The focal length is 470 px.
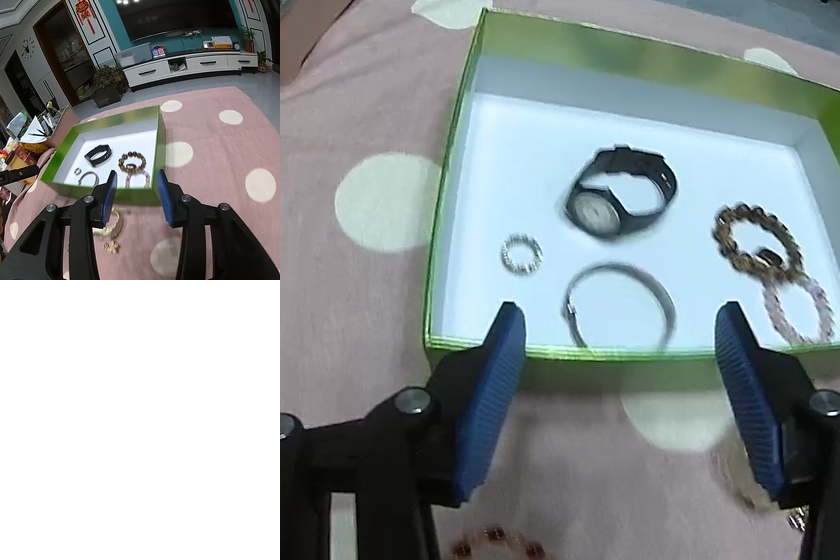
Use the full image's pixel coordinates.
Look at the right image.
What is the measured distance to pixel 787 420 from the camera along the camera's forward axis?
0.075m

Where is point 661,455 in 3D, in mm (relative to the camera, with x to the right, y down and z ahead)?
(49, 92, 229)

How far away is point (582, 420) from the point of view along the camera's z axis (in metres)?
0.231

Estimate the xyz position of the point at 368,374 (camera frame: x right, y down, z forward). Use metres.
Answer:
(-0.095, 0.049, 0.218)

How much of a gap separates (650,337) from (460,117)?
0.496ft

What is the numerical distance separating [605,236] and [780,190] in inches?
6.25

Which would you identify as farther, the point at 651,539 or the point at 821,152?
the point at 821,152

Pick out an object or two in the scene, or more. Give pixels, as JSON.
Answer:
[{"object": "pink bead bracelet", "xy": [799, 313]}, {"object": "pale bracelet", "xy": [741, 481]}, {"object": "small ring", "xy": [521, 252]}, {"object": "black watch", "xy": [622, 201]}, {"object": "brown bead bracelet", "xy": [757, 242]}, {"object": "silver bangle", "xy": [619, 315]}]

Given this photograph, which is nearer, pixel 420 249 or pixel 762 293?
pixel 420 249

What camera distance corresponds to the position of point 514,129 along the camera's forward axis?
0.988ft

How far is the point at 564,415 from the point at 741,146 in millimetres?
247

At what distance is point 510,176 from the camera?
28.4 centimetres

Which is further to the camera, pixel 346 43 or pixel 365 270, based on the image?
pixel 346 43

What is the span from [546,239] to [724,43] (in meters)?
0.306

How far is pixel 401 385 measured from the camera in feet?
0.719

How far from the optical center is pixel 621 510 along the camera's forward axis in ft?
0.700

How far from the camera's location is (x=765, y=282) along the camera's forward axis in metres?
0.285

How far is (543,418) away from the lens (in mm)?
227
